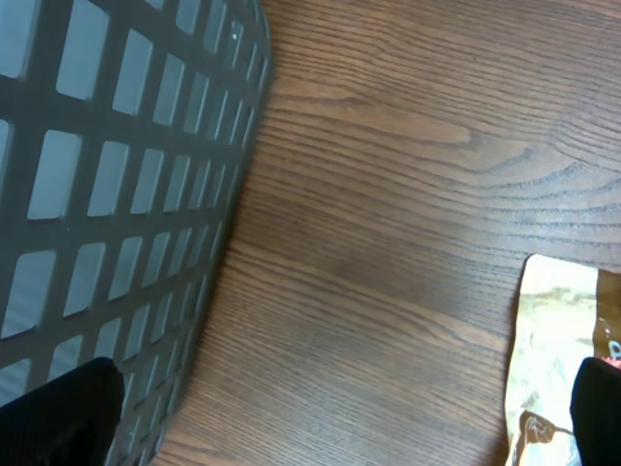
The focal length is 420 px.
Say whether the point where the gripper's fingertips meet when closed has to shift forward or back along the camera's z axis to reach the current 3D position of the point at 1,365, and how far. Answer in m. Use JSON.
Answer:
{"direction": "forward", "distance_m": 0.026}

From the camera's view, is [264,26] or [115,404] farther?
[264,26]

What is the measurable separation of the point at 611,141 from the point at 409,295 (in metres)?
0.160

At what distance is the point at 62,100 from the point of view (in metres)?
0.113

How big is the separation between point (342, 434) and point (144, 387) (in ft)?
0.481

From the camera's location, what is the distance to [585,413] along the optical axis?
78 millimetres

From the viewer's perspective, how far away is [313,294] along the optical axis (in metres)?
0.301

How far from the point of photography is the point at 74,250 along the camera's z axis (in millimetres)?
136

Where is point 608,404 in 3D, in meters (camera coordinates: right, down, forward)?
(0.054, 0.031, 0.072)

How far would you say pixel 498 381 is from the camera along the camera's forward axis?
0.891 feet

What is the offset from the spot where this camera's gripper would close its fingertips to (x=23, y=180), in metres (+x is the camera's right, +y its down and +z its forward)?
(-0.077, -0.047, 0.014)

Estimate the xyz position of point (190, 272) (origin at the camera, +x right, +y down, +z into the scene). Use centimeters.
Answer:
(-6.9, 2.3, 25.0)

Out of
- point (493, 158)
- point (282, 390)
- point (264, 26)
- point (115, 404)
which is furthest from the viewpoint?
point (282, 390)

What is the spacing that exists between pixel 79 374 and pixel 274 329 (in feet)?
0.756

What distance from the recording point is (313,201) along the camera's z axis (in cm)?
29.7

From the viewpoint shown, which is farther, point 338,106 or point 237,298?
point 237,298

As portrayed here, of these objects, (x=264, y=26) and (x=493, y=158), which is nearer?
(x=264, y=26)

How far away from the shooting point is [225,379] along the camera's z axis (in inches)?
12.71

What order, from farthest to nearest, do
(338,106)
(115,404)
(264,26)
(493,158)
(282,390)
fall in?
(282,390) > (338,106) > (493,158) > (264,26) > (115,404)

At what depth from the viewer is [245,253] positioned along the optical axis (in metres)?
0.312

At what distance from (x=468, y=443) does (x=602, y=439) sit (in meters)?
0.238

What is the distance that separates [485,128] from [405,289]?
0.389 feet

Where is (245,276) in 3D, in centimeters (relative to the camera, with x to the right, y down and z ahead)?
(-4.7, 3.2, 31.3)

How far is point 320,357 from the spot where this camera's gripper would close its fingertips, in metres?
0.215

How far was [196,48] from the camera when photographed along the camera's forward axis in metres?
0.172

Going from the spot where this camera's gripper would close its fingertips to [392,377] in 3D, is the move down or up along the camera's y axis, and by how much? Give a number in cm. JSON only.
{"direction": "down", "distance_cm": 6.7}

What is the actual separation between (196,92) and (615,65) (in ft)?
0.816
